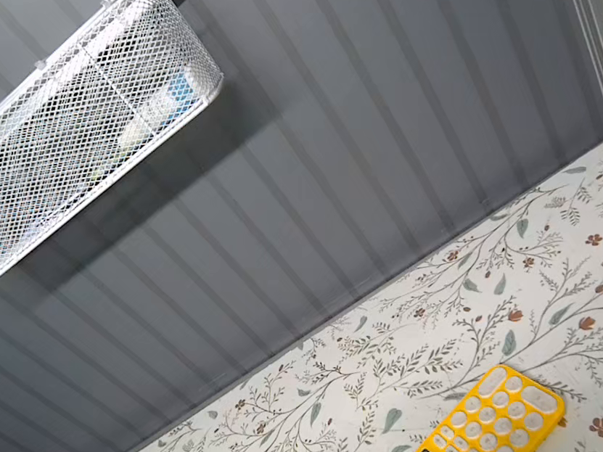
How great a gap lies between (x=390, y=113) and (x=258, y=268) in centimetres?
27.2

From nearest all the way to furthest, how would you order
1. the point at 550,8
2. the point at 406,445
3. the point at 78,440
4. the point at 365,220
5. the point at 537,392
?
the point at 537,392
the point at 406,445
the point at 550,8
the point at 365,220
the point at 78,440

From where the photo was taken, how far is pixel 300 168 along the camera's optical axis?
2.131 feet

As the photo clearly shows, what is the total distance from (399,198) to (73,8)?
0.44 metres

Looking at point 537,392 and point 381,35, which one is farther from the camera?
point 381,35

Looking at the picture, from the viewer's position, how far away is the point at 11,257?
1.794 feet

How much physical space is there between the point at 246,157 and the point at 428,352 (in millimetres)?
321

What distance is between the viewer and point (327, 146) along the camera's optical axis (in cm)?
63.9

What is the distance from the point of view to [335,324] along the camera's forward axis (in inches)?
27.77

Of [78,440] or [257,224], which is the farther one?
[78,440]

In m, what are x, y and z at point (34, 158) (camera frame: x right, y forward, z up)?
(-0.268, 0.516, 0.061)

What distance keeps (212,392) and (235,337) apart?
12.1 centimetres

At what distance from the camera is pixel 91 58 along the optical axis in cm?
48.6

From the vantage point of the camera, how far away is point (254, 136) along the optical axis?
2.063 feet

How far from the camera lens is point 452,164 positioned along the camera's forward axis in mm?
660

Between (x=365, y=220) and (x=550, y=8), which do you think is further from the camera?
(x=365, y=220)

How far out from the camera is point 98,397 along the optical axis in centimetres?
80.3

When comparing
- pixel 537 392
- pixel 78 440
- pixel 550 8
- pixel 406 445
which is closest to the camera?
pixel 537 392

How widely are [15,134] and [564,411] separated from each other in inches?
22.62

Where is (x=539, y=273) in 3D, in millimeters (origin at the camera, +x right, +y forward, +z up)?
(273, 542, -52)

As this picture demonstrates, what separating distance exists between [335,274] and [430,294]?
0.508ft

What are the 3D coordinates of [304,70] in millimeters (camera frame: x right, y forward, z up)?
(5, 598, 170)

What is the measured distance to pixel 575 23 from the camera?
0.59m
